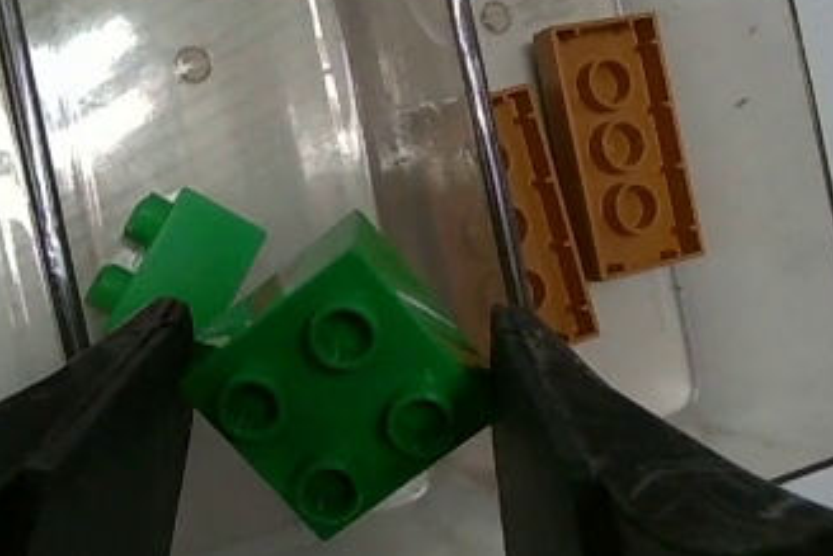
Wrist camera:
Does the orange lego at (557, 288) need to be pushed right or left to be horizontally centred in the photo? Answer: Left
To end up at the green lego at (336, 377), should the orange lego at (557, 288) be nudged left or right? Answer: Left
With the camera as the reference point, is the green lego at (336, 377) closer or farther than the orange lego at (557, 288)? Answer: Closer
